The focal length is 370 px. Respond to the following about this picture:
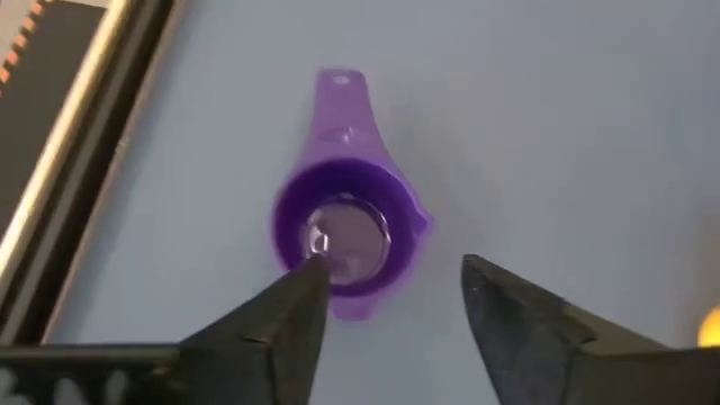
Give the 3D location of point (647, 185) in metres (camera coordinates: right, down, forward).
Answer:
(0.188, -0.014, 0.239)

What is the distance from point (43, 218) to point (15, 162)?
0.044m

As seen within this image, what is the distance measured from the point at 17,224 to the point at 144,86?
102 mm

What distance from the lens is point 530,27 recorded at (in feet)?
0.863

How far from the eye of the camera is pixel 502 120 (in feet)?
0.793

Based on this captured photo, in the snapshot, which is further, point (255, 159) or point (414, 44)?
point (414, 44)

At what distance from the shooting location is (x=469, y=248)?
0.218 meters

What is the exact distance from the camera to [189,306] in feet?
0.648

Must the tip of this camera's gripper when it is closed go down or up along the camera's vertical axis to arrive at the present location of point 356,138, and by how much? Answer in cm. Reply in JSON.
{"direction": "up", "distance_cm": 5.3}

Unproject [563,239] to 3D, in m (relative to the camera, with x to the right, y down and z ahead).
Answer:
(0.124, 0.021, 0.225)

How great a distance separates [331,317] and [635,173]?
0.219 meters

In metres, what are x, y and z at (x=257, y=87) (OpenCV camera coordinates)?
(-0.068, -0.076, 0.233)

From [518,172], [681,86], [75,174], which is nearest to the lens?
[75,174]

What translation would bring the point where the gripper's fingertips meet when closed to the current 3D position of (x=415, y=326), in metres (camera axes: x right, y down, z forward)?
(0.019, 0.049, 0.095)

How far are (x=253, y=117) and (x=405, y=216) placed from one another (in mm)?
118

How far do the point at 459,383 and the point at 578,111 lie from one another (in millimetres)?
194

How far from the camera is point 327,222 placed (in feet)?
0.688

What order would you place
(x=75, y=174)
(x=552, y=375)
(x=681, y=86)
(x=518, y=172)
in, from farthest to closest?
1. (x=681, y=86)
2. (x=518, y=172)
3. (x=75, y=174)
4. (x=552, y=375)

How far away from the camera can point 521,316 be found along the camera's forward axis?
2.86 inches

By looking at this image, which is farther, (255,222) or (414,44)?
(414,44)

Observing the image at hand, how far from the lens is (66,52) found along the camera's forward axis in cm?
22.1

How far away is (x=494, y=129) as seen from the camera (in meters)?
0.240

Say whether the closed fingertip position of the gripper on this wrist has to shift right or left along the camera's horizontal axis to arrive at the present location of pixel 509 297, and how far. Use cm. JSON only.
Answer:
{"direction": "right", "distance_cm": 2.1}

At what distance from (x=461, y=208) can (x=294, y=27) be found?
0.540 feet

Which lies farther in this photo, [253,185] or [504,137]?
[504,137]

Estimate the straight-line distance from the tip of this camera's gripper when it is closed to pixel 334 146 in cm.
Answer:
8.9

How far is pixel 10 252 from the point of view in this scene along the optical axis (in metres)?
0.182
